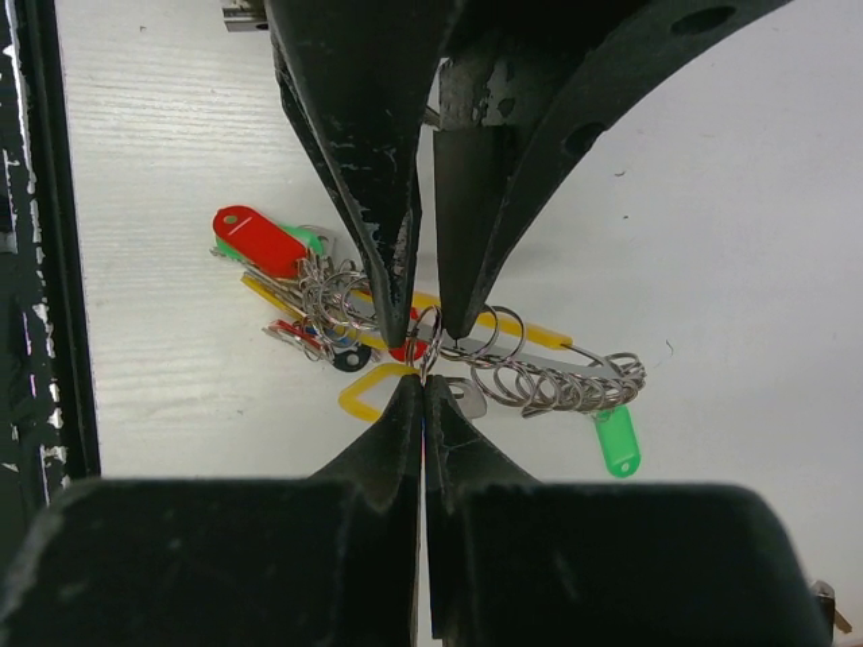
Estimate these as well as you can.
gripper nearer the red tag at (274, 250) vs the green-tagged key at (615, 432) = the red tag
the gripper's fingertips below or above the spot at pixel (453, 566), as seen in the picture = above
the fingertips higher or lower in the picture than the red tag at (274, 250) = lower
